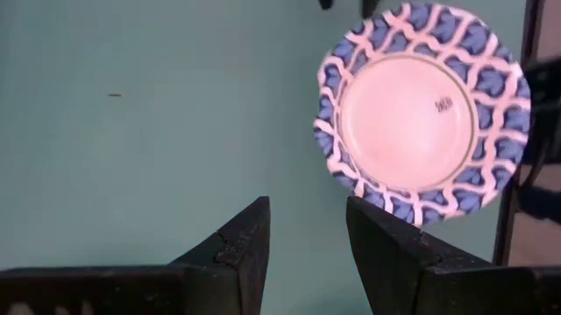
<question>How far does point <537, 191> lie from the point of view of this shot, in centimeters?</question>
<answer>29.1 centimeters</answer>
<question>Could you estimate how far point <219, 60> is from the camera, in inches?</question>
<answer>10.9 inches</answer>
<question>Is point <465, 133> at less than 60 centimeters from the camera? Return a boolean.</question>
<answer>true</answer>
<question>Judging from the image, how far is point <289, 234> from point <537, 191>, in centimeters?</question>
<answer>26.2 centimeters</answer>
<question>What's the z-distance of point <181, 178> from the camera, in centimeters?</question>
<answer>26.9 centimeters</answer>
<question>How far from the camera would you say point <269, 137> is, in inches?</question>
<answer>10.9 inches</answer>
